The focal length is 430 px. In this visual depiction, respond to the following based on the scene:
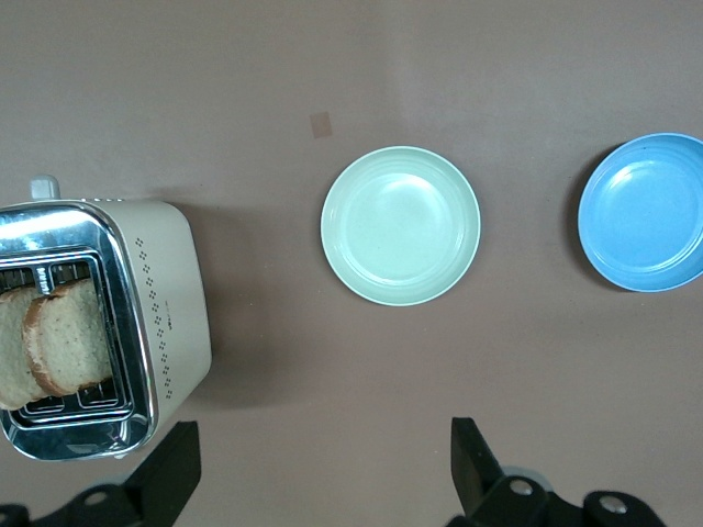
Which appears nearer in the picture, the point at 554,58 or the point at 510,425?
the point at 554,58

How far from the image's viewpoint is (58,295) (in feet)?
1.233

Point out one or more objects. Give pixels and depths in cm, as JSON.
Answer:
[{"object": "blue plate", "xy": [645, 212], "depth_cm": 54.1}, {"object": "toaster", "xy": [166, 307], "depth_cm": 44.1}, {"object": "mint plate", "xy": [400, 226], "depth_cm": 54.8}]

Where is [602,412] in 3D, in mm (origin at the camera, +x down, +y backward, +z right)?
(203, -593, 348)

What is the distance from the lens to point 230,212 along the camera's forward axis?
0.554m

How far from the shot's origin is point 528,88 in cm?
53.0

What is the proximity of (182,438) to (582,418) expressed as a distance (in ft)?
2.015

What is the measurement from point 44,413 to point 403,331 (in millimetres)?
406

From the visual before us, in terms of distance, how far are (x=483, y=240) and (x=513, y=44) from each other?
0.806ft

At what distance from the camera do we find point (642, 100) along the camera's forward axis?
530mm

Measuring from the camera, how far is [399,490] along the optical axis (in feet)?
2.011

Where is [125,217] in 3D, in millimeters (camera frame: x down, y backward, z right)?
(-49, -409, -222)

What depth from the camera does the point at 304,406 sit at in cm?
59.4

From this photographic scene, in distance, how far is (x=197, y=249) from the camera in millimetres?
561

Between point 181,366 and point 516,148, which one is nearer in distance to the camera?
point 181,366

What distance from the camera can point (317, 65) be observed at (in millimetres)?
527

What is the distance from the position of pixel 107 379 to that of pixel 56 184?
206mm

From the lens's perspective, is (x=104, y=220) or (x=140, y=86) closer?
(x=104, y=220)
